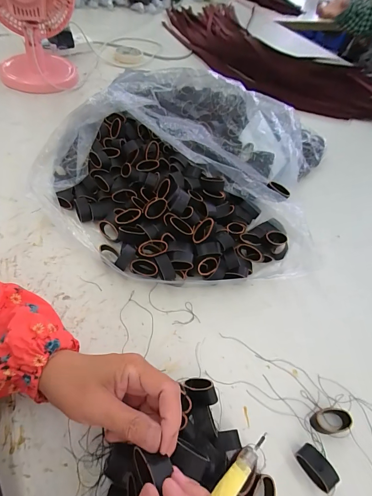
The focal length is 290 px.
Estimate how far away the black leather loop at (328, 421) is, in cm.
31.8
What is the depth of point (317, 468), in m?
0.28
